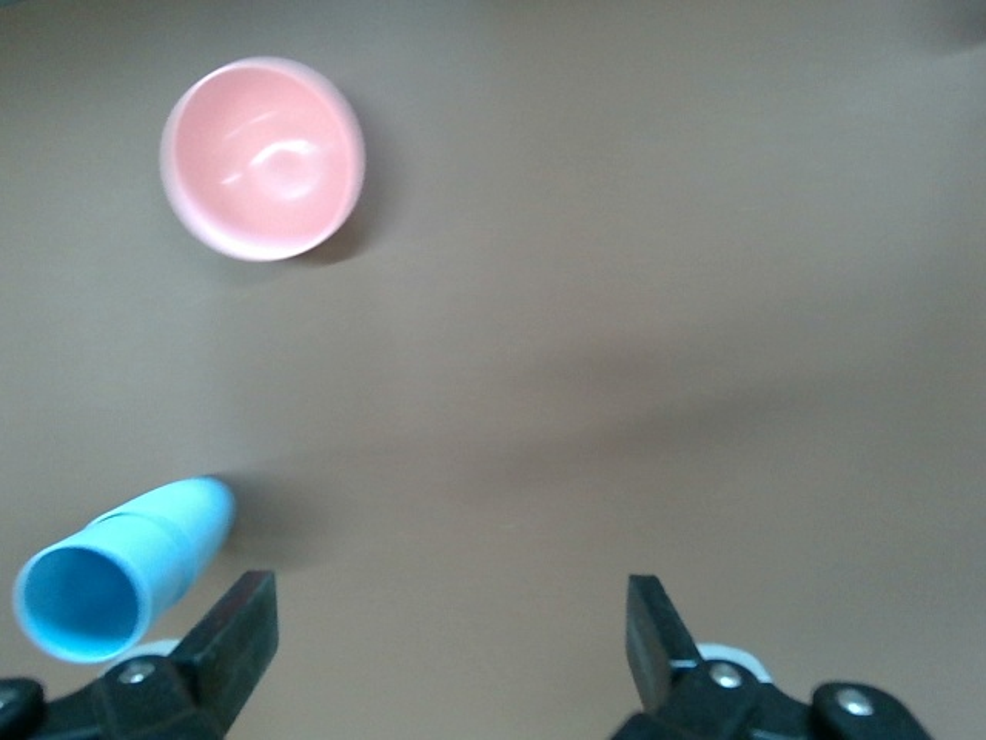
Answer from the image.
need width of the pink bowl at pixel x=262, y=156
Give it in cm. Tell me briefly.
I'd say 14.4 centimeters.
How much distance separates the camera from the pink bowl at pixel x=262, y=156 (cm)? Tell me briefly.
About 45.9 centimeters.
